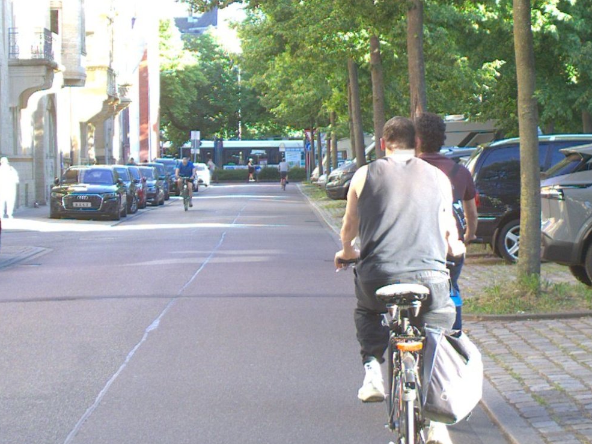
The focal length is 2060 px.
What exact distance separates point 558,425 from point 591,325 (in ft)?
18.4

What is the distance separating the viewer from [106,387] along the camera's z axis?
13.5 metres

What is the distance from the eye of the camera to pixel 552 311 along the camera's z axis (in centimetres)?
1826

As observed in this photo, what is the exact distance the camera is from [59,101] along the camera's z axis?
70.4 meters

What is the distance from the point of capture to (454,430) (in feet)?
30.1

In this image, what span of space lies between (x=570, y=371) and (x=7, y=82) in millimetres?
44406

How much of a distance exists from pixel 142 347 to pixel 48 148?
50080 millimetres

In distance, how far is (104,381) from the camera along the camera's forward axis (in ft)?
45.5

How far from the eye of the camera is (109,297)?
2211cm

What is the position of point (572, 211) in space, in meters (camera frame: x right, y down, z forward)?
(2.84, -0.11, 21.18)

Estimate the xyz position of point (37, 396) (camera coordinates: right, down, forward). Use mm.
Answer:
(-1656, 1108, 13212)

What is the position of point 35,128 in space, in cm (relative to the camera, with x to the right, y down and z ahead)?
(-801, -285, 6328)

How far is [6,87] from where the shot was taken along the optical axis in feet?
186

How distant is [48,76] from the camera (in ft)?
201

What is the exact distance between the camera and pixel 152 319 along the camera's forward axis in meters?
18.5

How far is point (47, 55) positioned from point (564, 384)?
162 ft
